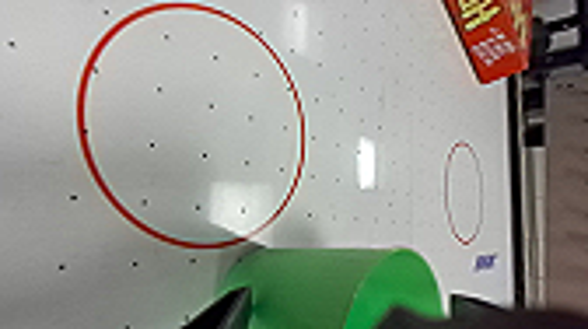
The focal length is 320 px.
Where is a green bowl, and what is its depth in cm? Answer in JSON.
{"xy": [334, 285], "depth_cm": 12.5}
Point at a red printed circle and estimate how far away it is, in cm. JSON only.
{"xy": [187, 124], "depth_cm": 15.1}
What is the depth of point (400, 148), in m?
0.288
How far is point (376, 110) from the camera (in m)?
0.264
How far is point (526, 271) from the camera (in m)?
0.517
